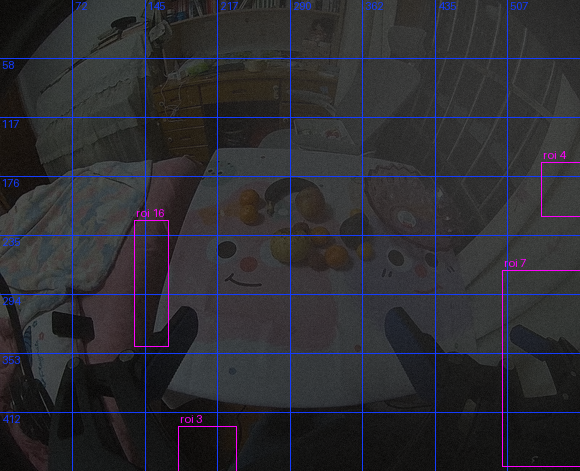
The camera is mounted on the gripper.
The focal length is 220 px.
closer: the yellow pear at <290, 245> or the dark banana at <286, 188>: The yellow pear.
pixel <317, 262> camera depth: 40.5 centimeters.
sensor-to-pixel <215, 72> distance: 104.2 centimeters.
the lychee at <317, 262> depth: 40.5 centimeters.
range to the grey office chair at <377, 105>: 65.4 centimeters.
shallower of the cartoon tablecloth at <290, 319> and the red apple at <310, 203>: The cartoon tablecloth.
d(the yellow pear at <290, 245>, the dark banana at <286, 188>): 18.7 centimeters.
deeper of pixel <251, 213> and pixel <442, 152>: Pixel <442, 152>.
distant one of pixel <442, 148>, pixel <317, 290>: Pixel <442, 148>.
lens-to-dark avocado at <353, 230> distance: 42.0 centimeters.
